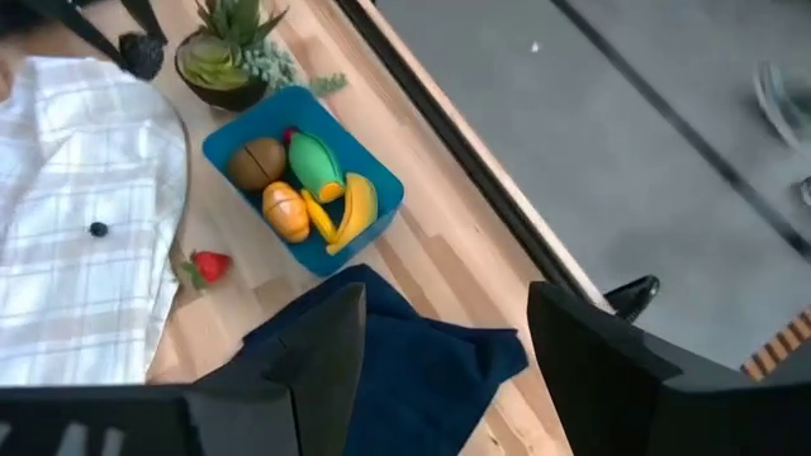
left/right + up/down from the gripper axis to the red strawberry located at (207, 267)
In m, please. left 0.214 and down 0.122
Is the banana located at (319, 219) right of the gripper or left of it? left
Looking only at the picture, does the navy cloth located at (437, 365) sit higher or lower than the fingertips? lower
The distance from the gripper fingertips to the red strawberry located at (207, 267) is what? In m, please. 0.364
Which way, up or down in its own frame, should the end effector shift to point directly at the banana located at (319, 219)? down
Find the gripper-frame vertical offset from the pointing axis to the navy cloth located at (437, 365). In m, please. down 0.204
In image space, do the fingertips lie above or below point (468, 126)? below
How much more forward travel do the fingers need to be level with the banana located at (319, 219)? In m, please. 0.323
